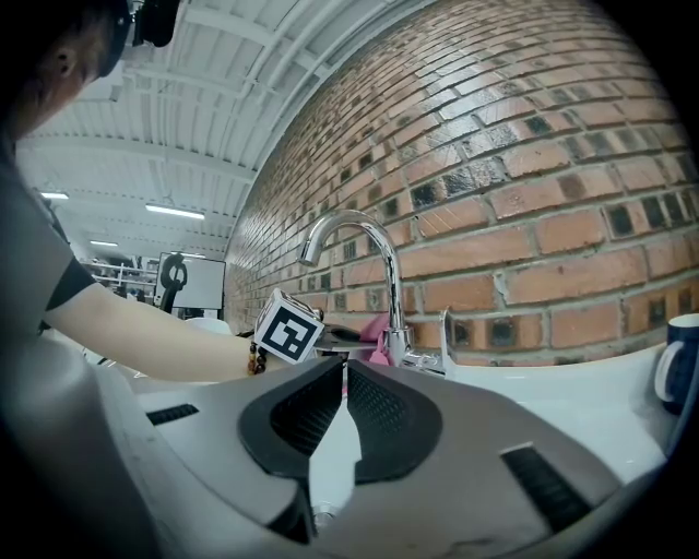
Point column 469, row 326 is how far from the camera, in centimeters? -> Around 20.5 cm.
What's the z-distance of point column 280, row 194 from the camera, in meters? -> Depth: 0.867 m.
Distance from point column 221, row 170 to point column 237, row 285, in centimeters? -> It's about 161.2 cm.
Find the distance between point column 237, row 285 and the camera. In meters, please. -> 1.646 m from the camera.
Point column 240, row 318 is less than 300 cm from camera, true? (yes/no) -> Yes
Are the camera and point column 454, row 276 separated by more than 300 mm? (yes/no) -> No
